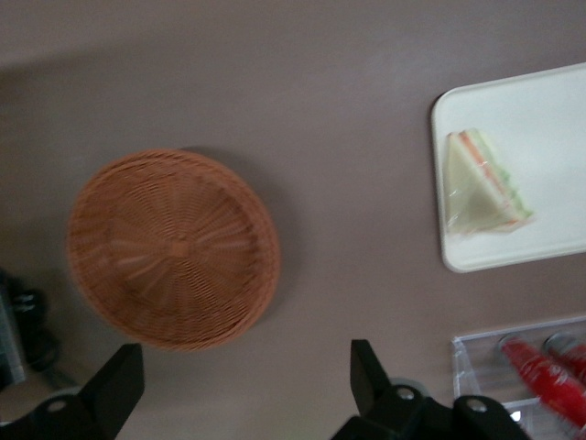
Prompt: depth of the cream tray at (549, 120)
(Unit: metres) Reply in plain English.
Response: The cream tray at (549, 120) sits 0.483 metres from the camera.

Prompt: So how far away from us is the sandwich at (482, 181) in this picture in metres? Reply in plain English.
Response: The picture puts the sandwich at (482, 181) at a depth of 0.500 metres.

Prompt: What is the distance between the camera and the reddish-brown wicker basket at (172, 250) in metres? Reply in plain English.
Response: Seen from the camera, the reddish-brown wicker basket at (172, 250) lies at a depth of 0.529 metres.

Prompt: If you stretched a string from the sandwich at (482, 181) straight to the spot at pixel (214, 209), how long would it be in metres? Reply in plain English.
Response: The actual distance between the sandwich at (482, 181) and the spot at pixel (214, 209) is close to 0.380 metres.

Prompt: Could you estimate how far the spot at pixel (214, 209) is from the camera in metres? Reply in plain English.
Response: The scene depth at the spot at pixel (214, 209) is 0.495 metres.

Prompt: Tell me the distance from the camera to the spot at pixel (473, 118). (Unit: metres) Reply in plain English.
Response: The camera is separated from the spot at pixel (473, 118) by 0.482 metres.

Prompt: How far away does the spot at pixel (252, 59) sit from the point where this was shot in metres? Reply in plain English.
Response: The distance between the lens and the spot at pixel (252, 59) is 0.466 metres.

Prompt: Under 1 metre from the camera, the spot at pixel (299, 210)?
Response: Yes.

